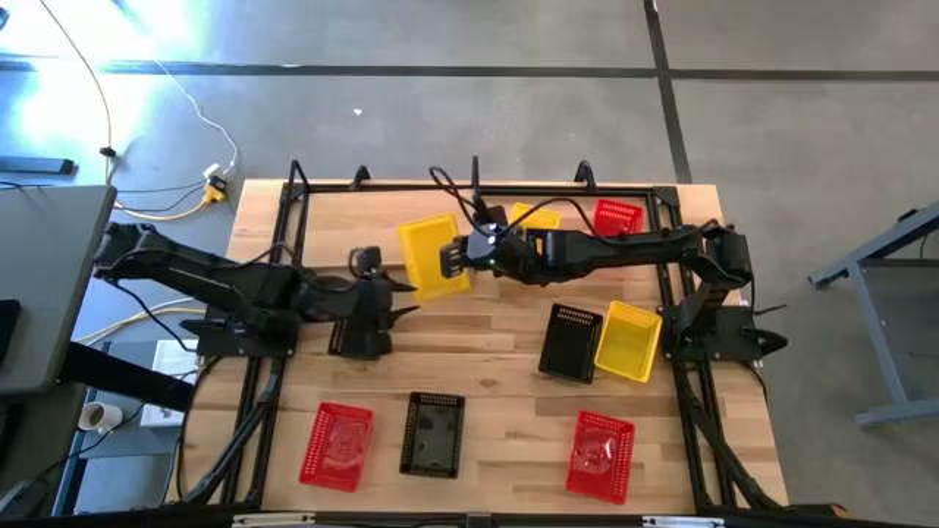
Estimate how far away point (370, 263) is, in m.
0.800
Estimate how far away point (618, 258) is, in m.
0.685
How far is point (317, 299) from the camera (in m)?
0.667
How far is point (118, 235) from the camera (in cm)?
72.1
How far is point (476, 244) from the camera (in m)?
0.715
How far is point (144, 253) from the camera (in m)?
0.677
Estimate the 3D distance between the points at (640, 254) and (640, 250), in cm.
0.7
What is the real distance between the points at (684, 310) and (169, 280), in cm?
92.9
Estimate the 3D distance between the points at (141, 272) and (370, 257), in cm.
34.2
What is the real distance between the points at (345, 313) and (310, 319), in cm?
5.5
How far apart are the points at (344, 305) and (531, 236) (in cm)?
30.2
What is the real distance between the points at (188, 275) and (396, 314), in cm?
32.5
